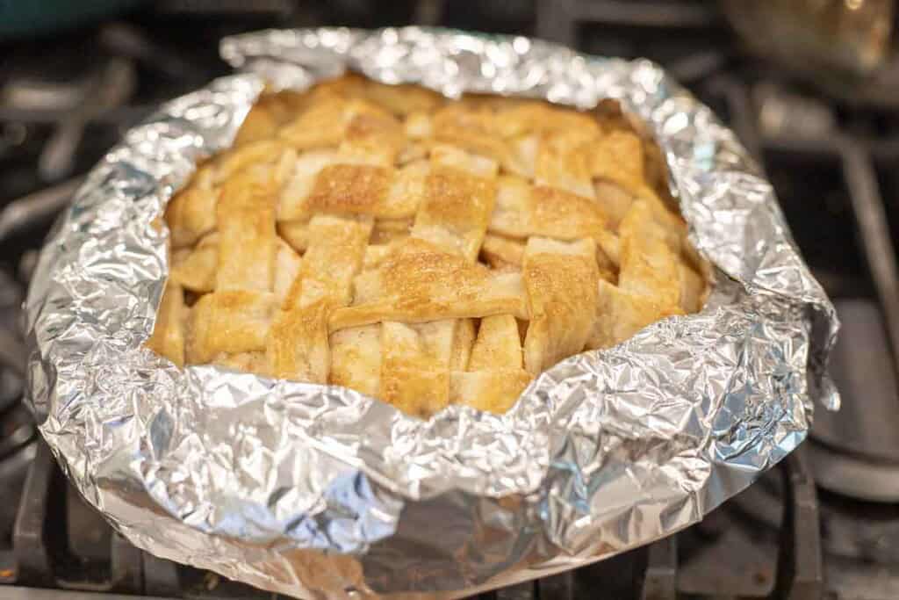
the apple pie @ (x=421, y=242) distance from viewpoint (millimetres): 445
